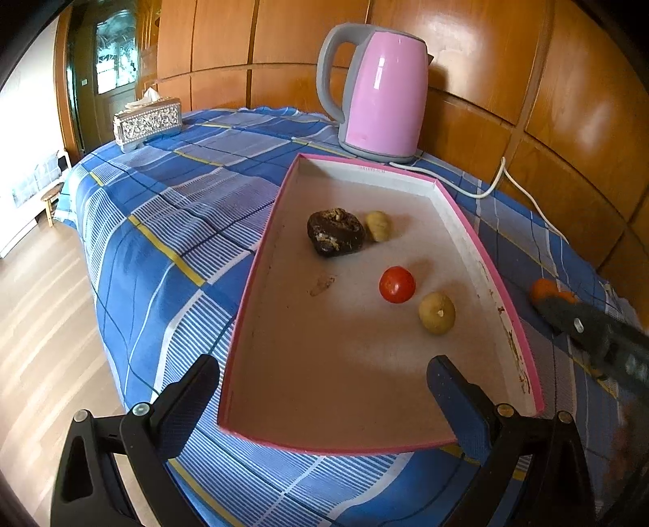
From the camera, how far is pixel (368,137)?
Maybe 0.352 meters.
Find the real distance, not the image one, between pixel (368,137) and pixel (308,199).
0.196 meters
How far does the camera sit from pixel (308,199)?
It's 0.258 meters away.
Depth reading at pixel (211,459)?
The camera is 0.119 meters from pixel (211,459).
